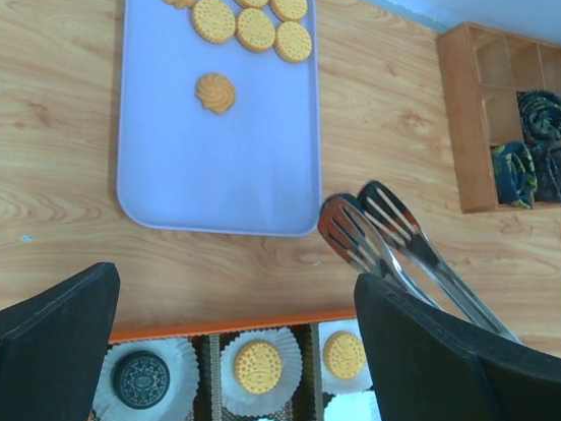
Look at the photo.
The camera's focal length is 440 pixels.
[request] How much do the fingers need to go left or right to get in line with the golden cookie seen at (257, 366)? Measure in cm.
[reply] right 2.1cm
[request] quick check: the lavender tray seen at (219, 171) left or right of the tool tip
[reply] left
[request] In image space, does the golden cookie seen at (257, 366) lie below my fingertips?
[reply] yes
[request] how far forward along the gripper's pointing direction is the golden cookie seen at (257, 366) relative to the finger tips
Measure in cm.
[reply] 7.9cm
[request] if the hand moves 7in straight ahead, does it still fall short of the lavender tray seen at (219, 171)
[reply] yes
